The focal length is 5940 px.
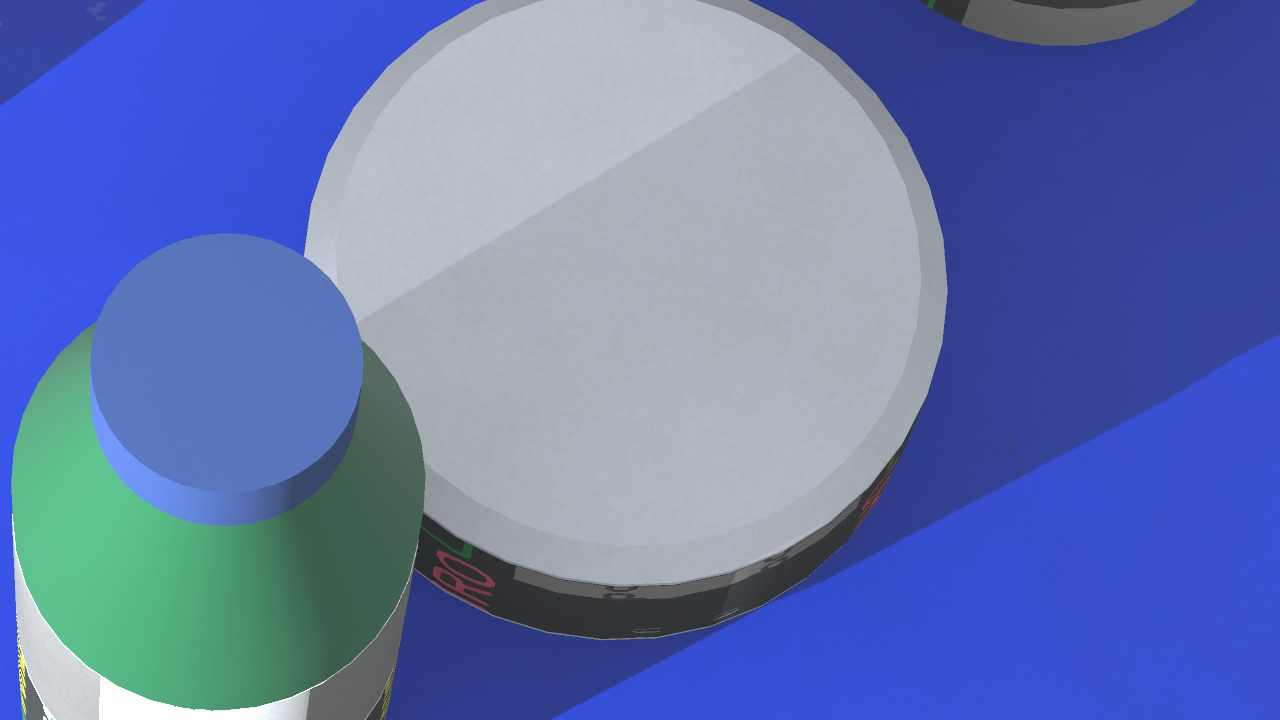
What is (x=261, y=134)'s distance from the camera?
0.82 meters

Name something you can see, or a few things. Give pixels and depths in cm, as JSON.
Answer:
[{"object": "bottle", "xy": [215, 501], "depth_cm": 65.2}]

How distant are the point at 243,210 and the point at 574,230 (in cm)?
5.7

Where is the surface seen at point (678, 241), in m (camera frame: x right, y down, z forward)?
(0.005, -0.016, 0.779)

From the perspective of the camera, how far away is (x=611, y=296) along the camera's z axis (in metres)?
0.78

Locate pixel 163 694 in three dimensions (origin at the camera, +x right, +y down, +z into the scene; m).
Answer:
(-0.056, 0.039, 0.697)

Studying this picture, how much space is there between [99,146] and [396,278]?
6.1cm

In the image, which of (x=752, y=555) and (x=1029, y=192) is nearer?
(x=752, y=555)

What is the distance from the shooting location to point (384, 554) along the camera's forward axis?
0.69m

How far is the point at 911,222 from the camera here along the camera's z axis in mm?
783

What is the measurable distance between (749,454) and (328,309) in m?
0.13

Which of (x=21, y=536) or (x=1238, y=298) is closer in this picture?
(x=21, y=536)

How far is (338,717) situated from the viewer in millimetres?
727

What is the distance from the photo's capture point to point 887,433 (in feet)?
2.54

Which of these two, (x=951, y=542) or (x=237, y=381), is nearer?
(x=237, y=381)

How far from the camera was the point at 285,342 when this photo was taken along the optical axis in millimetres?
655

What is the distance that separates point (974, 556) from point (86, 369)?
0.554ft

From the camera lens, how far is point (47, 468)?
683 millimetres
